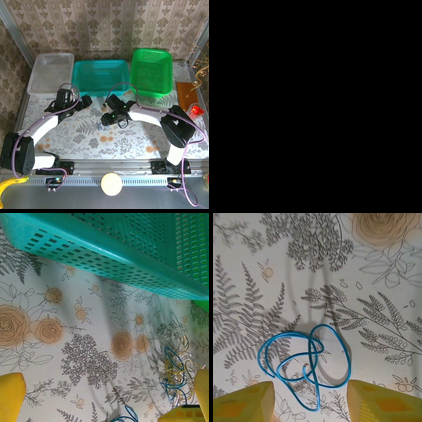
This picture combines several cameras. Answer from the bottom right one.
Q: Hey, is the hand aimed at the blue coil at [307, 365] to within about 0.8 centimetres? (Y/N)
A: N
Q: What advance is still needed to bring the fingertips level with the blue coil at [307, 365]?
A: 4.2 centimetres
